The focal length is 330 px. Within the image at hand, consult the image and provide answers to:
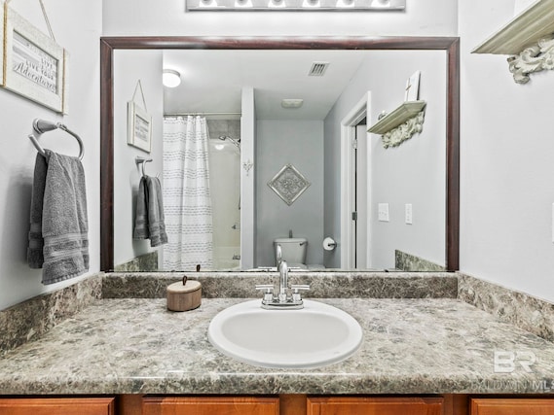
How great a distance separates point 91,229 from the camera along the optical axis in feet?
4.17

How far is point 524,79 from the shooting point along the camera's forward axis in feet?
3.16

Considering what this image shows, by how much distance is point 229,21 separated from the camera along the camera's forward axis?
1368 millimetres

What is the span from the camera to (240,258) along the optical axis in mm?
1400

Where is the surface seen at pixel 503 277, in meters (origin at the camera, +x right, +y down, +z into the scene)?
(0.75, 0.23, 1.07)

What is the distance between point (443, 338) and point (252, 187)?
88cm

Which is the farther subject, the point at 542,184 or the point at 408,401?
the point at 542,184

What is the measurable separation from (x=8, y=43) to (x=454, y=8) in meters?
1.57

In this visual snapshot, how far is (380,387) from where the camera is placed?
727 mm

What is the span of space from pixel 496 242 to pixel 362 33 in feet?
3.17

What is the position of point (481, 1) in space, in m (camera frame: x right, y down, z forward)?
(0.75, -0.75, 1.19)

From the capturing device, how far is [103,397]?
2.45ft

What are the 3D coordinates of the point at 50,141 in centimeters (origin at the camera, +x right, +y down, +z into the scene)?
(-71, -21, 103)

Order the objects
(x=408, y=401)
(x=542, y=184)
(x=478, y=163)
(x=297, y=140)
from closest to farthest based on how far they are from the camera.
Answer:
(x=408, y=401)
(x=542, y=184)
(x=478, y=163)
(x=297, y=140)

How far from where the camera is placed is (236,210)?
1.40 meters

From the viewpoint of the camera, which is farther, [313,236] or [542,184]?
[313,236]

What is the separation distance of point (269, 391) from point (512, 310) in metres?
0.81

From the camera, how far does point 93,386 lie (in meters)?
0.73

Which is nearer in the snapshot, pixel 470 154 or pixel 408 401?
pixel 408 401

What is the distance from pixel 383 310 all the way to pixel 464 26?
45.6 inches

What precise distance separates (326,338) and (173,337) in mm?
498

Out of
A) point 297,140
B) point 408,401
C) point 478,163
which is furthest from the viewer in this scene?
point 297,140

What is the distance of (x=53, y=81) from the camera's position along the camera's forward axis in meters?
1.04
